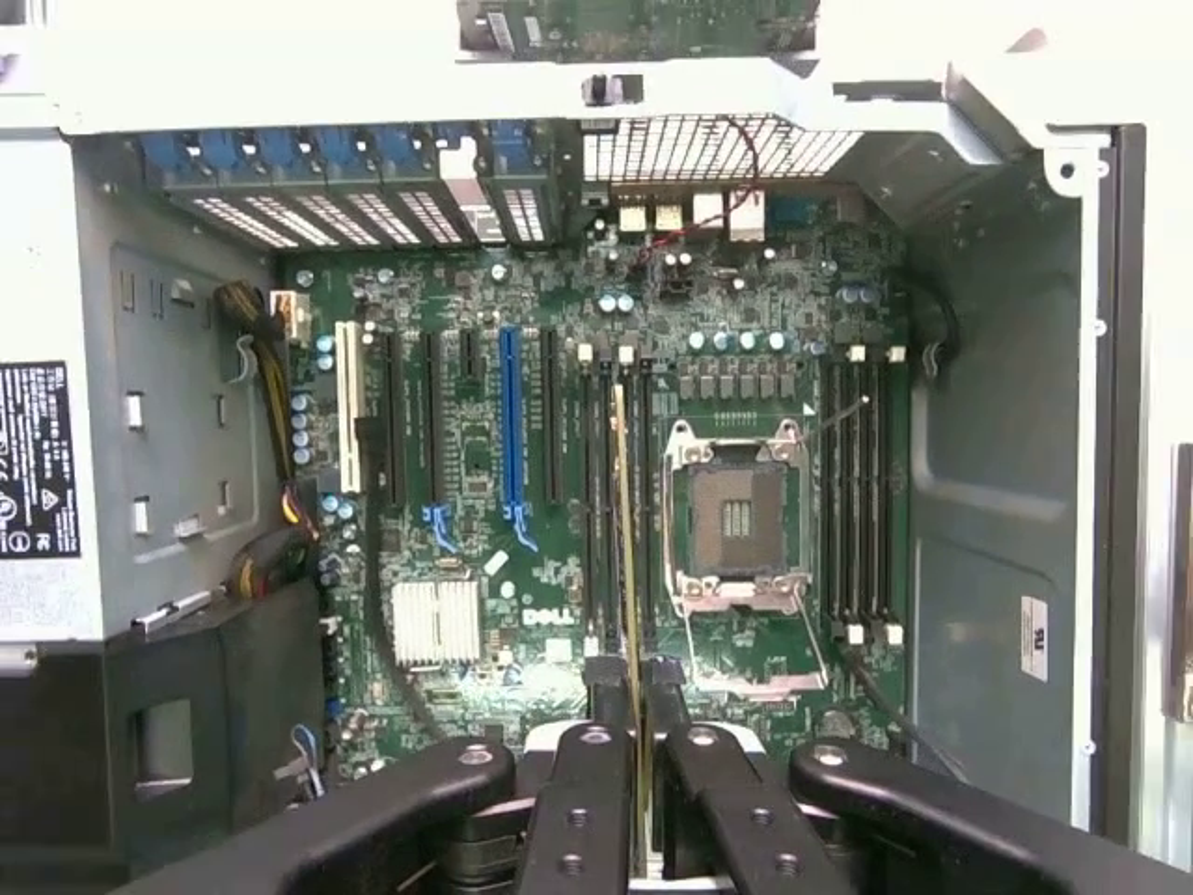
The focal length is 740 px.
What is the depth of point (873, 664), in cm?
39.0
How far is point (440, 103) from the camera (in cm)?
22.6
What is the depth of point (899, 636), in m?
0.37
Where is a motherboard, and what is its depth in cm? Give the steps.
Pixel: (481, 390)
Opposite edges: (319, 508), (907, 475)
Size in pixels = sqrt((907 - 319)^2 + (508 - 475)^2) = 589 px
True size: about 30.8 cm
Distance from the camera = focal length * true size / size in pixels = 740 * 30.8 / 589 = 38.7 cm
